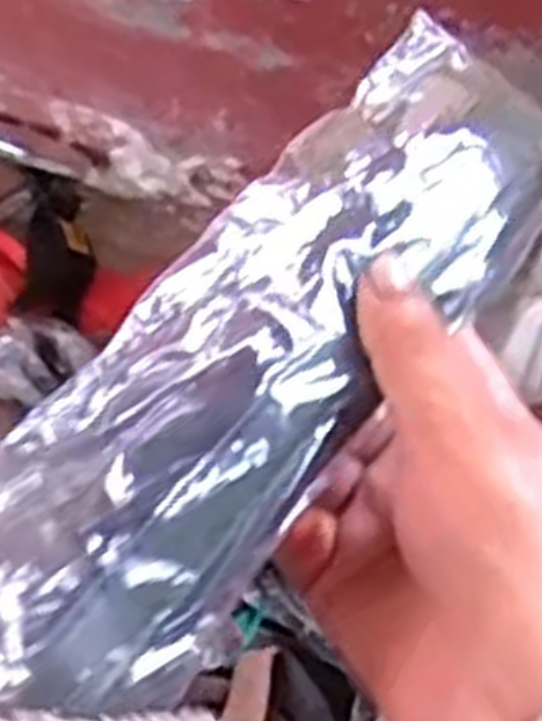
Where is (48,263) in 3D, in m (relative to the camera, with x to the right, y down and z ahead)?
(-0.193, -0.083, 1.116)

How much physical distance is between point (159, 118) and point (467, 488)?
0.889 metres

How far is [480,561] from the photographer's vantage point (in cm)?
28.9

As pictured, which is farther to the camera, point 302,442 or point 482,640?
point 302,442

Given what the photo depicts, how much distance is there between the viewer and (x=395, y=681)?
0.304m

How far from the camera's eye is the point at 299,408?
31.7 cm

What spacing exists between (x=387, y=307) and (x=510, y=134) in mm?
104

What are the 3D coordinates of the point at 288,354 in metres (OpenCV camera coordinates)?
(0.004, -0.001, 0.320)

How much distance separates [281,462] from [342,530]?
1.68 inches

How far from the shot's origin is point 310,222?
34.9 centimetres

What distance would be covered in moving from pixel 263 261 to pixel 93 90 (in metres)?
0.849

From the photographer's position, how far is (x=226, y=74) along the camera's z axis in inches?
43.10

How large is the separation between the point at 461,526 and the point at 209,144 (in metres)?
0.888

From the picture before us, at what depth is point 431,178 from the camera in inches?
14.48

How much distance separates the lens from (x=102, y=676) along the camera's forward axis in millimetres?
278

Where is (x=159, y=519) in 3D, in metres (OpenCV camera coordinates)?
(-0.026, 0.037, 0.293)

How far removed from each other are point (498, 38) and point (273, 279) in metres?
0.705

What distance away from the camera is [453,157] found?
375mm

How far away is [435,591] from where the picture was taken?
0.297m
